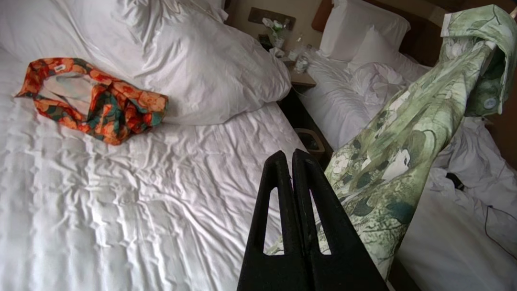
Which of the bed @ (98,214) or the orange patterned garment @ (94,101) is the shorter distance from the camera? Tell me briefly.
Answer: The bed is nearer the lens.
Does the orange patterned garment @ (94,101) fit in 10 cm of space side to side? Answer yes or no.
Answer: no
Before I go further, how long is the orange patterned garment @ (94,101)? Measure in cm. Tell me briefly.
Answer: It's 42.9 cm long.
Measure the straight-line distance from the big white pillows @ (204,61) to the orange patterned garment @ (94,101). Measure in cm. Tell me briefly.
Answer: Just about 39.6 cm.
